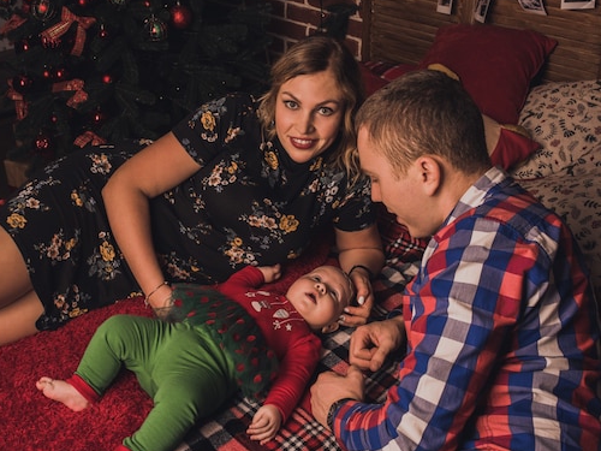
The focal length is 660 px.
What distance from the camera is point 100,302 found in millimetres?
2031

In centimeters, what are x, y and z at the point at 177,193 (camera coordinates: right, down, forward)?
(-38, -10, 201)

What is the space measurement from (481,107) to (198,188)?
105cm

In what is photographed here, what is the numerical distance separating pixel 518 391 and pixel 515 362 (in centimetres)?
5

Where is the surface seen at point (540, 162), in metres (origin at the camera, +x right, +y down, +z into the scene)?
(0.79, -0.21, 2.20)

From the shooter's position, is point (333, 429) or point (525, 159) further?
point (525, 159)

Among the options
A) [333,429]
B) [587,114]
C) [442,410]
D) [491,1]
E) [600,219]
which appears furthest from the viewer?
[491,1]

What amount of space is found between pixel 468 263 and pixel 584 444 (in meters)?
0.38

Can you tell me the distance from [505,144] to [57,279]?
1464 mm

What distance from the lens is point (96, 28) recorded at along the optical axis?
280cm

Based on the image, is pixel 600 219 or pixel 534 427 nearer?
pixel 534 427

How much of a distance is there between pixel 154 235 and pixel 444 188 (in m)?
1.10

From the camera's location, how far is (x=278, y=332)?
1761 mm

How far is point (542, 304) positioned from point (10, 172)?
2.99m

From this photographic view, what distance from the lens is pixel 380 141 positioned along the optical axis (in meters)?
1.19

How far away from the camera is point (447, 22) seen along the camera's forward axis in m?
2.86

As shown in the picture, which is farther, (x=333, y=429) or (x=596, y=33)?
(x=596, y=33)

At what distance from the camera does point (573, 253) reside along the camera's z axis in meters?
1.15

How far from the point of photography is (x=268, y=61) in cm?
383

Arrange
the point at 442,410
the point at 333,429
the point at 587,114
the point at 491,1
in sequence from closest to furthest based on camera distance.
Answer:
the point at 442,410, the point at 333,429, the point at 587,114, the point at 491,1

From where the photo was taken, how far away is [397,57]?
10.3 ft

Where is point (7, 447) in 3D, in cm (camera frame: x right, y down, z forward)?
(-68, 52, 152)

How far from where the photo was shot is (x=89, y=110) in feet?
9.16
